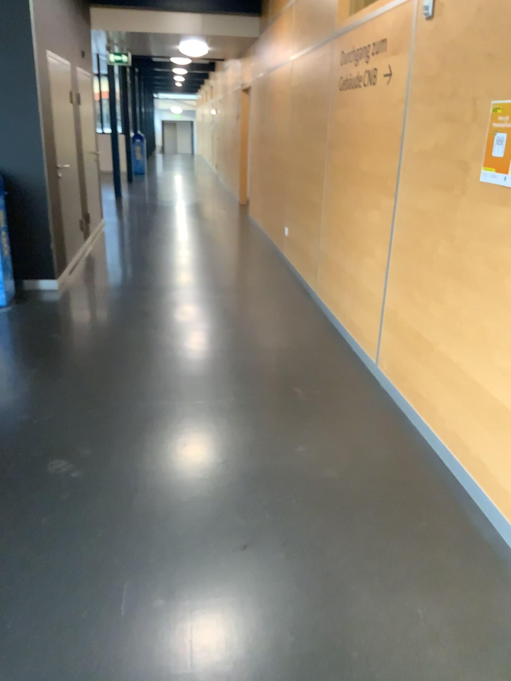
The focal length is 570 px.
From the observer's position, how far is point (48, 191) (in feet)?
15.2

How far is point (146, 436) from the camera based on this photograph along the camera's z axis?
109 inches

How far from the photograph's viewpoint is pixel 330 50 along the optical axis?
484 centimetres

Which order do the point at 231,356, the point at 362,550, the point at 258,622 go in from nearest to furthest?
the point at 258,622
the point at 362,550
the point at 231,356

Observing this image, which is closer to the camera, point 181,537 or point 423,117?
point 181,537

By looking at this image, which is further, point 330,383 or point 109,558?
point 330,383

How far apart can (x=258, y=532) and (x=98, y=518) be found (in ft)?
2.01

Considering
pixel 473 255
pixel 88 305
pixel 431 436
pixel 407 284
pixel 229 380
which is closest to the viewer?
pixel 473 255

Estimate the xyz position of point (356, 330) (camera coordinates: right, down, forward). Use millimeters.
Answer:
(702, -22, 3928)

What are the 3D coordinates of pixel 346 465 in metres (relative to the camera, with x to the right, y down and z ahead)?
(0.41, 0.60, 2.58)

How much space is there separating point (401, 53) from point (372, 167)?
0.68 m

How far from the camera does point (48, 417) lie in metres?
2.90

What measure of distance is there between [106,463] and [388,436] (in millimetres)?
1360

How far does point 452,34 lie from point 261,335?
2.28 m

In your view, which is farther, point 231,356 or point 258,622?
point 231,356

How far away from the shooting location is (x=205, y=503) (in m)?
2.29

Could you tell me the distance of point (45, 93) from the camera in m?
4.52

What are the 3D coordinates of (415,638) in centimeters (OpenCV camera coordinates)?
(48, 91, 171)

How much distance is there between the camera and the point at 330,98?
483cm

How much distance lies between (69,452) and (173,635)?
1.16 metres

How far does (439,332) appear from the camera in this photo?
2.61m

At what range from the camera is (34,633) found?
1682mm

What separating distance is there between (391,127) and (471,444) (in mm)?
1776
